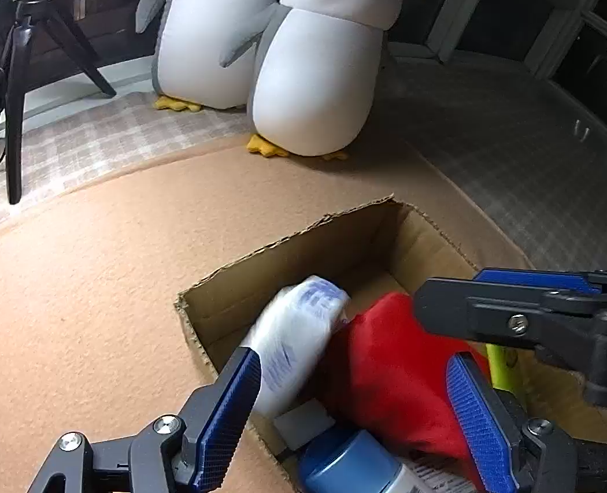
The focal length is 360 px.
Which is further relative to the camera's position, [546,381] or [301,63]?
[301,63]

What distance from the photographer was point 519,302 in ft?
0.246

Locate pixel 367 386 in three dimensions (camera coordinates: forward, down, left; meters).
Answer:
(0.161, 0.068, -0.030)

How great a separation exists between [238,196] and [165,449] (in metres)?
0.250

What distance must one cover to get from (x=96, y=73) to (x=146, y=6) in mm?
94

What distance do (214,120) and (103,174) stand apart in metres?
0.140

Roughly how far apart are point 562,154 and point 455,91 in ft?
0.883

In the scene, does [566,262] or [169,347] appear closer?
[169,347]

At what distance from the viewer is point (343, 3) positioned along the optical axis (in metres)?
0.232

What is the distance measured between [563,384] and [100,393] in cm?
29.8

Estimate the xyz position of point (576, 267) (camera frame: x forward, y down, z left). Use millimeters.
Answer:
(353, 24, -342)

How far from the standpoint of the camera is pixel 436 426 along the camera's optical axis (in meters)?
0.147

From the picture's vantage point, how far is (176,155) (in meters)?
0.320

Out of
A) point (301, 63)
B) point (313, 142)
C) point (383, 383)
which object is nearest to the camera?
point (383, 383)

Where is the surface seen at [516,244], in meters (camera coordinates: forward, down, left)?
(0.350, -0.004, -0.238)

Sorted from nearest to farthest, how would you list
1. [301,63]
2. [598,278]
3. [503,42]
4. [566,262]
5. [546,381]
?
[598,278] → [546,381] → [301,63] → [566,262] → [503,42]

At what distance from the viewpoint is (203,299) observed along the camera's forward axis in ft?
0.583

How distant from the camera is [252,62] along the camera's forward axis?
31.9 centimetres

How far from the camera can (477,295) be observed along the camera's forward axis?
88 millimetres

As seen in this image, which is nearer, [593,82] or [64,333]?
[64,333]

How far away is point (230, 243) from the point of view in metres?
0.269

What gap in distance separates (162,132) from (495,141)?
491 mm

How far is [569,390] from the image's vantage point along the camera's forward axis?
175mm
